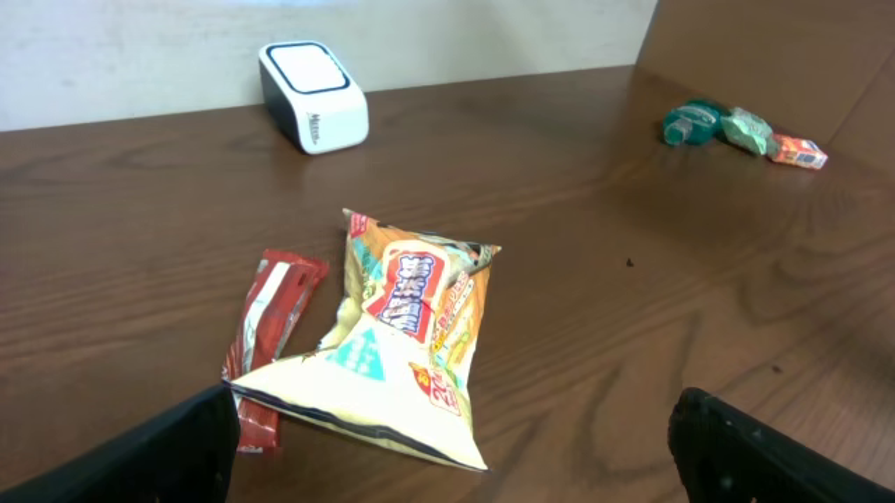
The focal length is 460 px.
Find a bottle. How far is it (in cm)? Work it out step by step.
Position in the image: (691, 125)
Endpoints: (663, 123), (719, 123)
Size in the image = 719 − 663 = 56 px
Physical size ≈ 8.5 cm
Depth = focal length × physical size ÷ size in the image = 460 × 8.5 ÷ 56 = 69.8 cm
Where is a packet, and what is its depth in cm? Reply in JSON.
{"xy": [378, 386], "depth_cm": 23.1}
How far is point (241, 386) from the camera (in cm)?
22.1
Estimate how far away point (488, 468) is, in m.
0.269
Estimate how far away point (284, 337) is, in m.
0.318
